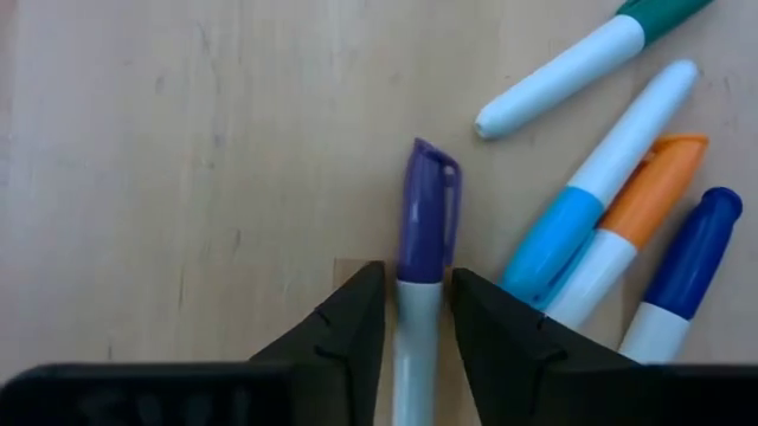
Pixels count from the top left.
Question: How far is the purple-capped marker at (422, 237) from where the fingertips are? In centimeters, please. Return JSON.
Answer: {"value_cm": 1.9}

